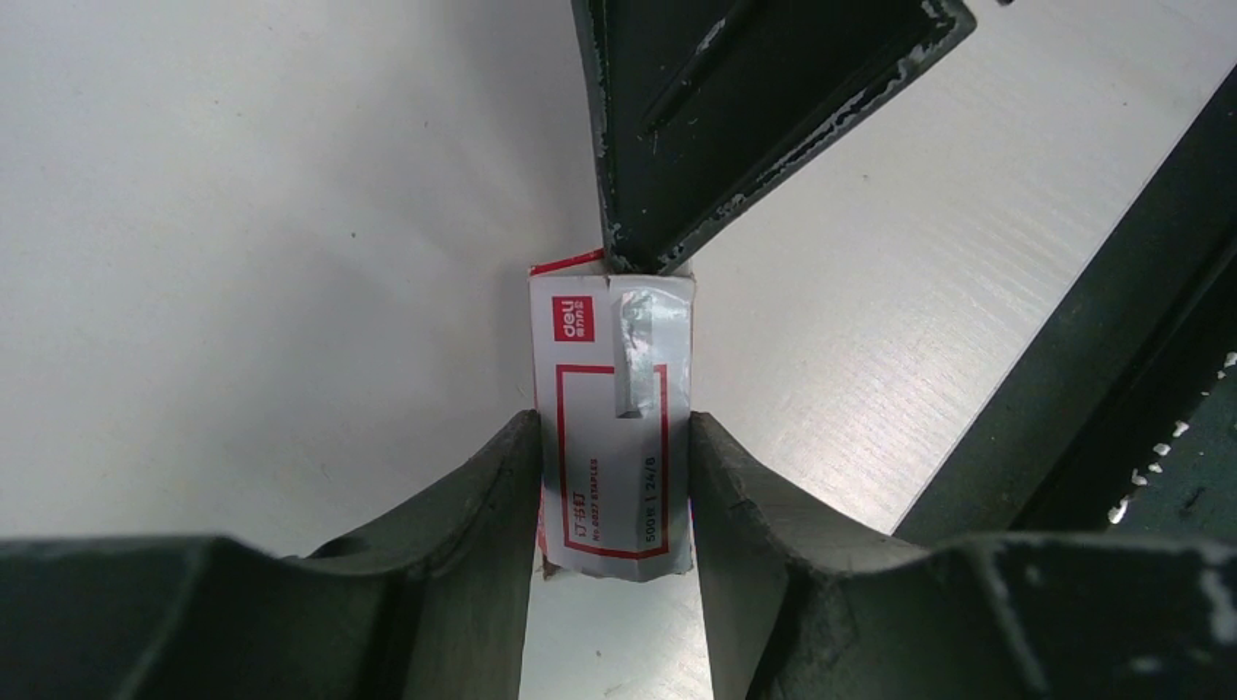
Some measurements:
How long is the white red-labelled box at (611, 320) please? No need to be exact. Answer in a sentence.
In the real world, the longest dimension of the white red-labelled box at (611, 320) is about 7 cm.
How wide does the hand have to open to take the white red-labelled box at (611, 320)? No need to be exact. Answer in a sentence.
For the white red-labelled box at (611, 320), the width is 3 cm.
